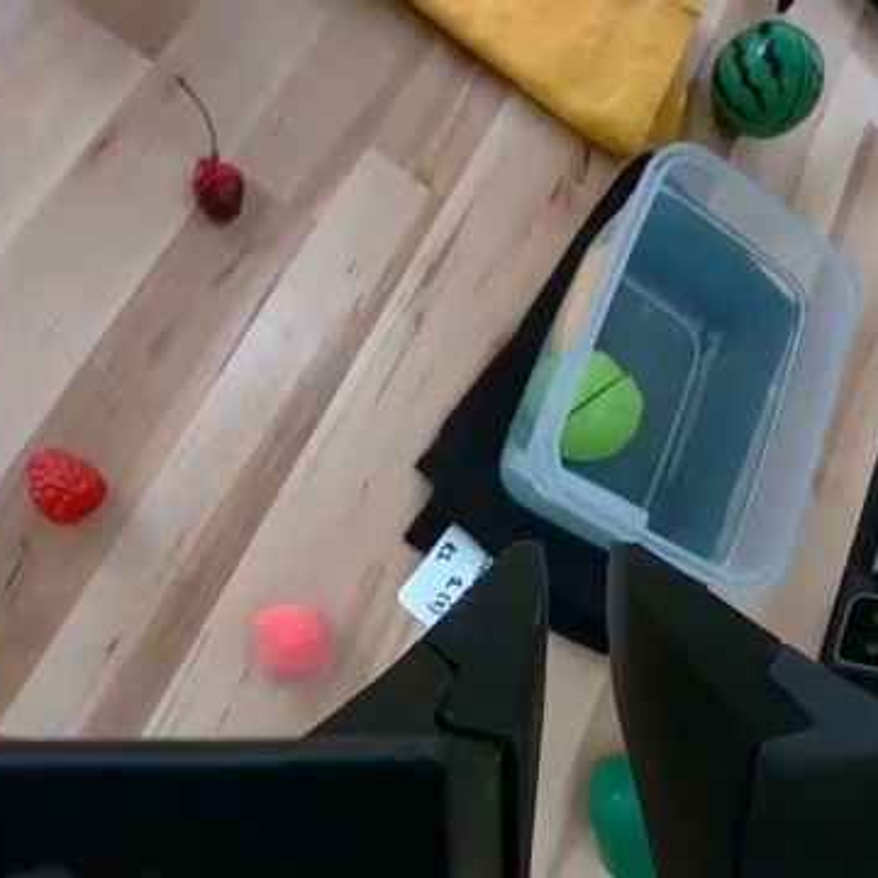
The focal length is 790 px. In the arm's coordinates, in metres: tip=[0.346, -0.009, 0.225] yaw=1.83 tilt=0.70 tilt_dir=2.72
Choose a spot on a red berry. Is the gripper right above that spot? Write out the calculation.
Red berry: pixel (69, 488)
Where the gripper would land: (265, 585)
Error right in the image ≈ -0.072 m
Error up in the image ≈ 0.033 m
Image right, in the arm's axes = (cos(yaw), sin(yaw)) = (cos(1.83), sin(1.83)) = (-0.256, 0.967)
Image up, in the arm's axes = (-sin(yaw), cos(yaw)) = (-0.967, -0.256)
Move = error right × image right + error up × image up = -0.072 × (-0.256, 0.967) + 0.033 × (-0.967, -0.256) = (-0.013, -0.078) m
Goal = tip + move = (0.346, -0.009) + (-0.013, -0.078) = (0.333, -0.087) m
Distance to move = √((-0.013)² + (-0.078)²) = 0.079 m
Lined up (within 0.02 m)? 0.079 ≥ 0.02, so no
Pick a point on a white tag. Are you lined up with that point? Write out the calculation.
White tag: pixel (454, 562)
Where the gripper would land: (265, 585)
Error right in the image ≈ 0.081 m
Error up in the image ≈ 0.010 m
Image right, in the arm's axes = (cos(yaw), sin(yaw)) = (cos(1.83), sin(1.83)) = (-0.256, 0.967)
Image up, in the arm's axes = (-sin(yaw), cos(yaw)) = (-0.967, -0.256)
Move = error right × image right + error up × image up = 0.081 × (-0.256, 0.967) + 0.010 × (-0.967, -0.256) = (-0.030, 0.076) m
Goal = tip + move = (0.346, -0.009) + (-0.030, 0.076) = (0.316, 0.067) m
Distance to move = √((-0.030)² + 0.076²) = 0.082 m
Lined up (within 0.02 m)? 0.082 ≥ 0.02, so no
